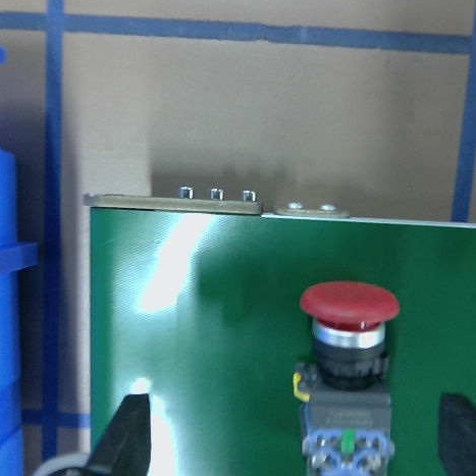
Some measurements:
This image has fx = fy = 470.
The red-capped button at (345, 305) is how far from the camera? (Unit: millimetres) Approximately 202 millimetres.
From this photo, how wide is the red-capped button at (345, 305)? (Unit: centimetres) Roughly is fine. Approximately 2 centimetres.
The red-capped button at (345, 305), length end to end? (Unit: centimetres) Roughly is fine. Approximately 4 centimetres.
